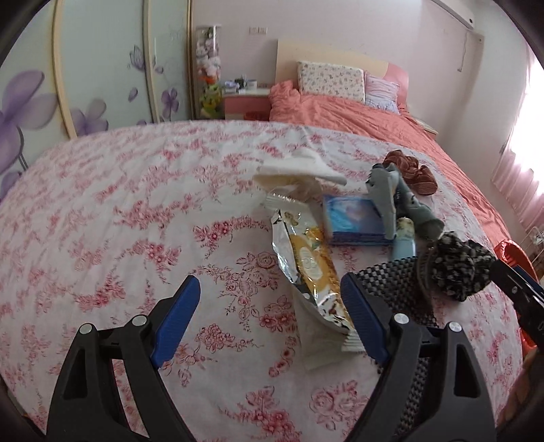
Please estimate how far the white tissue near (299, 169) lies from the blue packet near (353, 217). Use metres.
0.069
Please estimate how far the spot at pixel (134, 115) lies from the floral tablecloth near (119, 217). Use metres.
1.316
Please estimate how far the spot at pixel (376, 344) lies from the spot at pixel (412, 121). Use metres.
2.375
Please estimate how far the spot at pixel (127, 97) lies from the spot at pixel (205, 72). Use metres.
0.997
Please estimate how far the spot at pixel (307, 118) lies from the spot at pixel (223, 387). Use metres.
1.336
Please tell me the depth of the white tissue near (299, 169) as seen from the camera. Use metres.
0.193
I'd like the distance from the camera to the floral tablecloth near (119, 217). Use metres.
0.198
